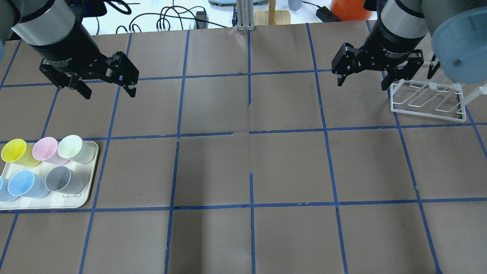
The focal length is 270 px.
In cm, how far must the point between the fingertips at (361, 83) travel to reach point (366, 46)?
12.4
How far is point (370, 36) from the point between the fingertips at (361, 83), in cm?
14.2
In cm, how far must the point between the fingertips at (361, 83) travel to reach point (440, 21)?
29.2
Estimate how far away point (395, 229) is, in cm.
74.1
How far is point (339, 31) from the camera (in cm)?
104.1
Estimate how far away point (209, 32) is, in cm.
108.5
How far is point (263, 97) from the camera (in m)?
0.938
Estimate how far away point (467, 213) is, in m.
0.744
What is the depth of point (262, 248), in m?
0.735
